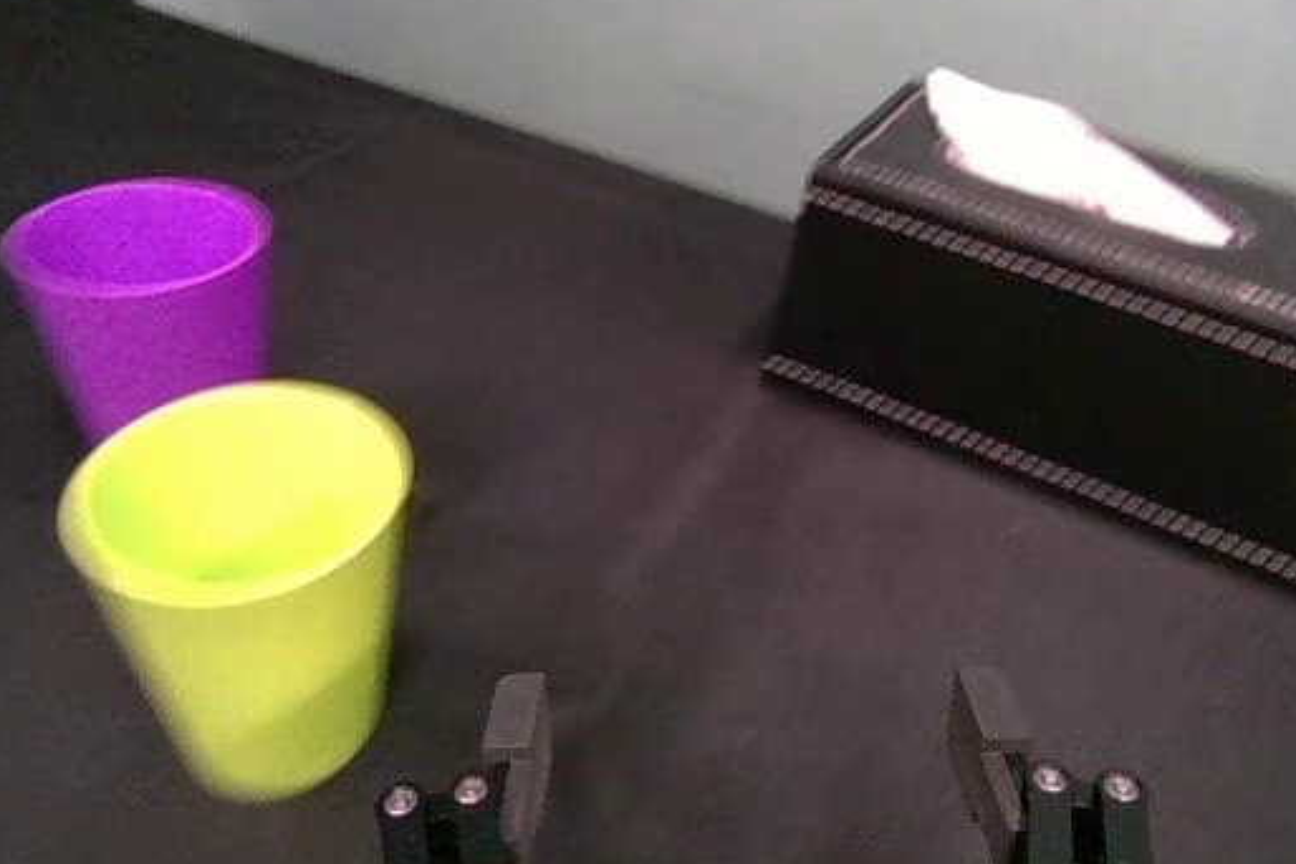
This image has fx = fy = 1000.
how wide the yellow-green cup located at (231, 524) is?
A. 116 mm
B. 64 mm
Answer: B
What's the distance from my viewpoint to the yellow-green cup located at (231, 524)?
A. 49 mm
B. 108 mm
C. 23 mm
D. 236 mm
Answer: D
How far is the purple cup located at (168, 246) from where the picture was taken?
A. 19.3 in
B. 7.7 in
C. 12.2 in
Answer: C
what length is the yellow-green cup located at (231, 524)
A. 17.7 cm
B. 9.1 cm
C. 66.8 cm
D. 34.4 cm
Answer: B
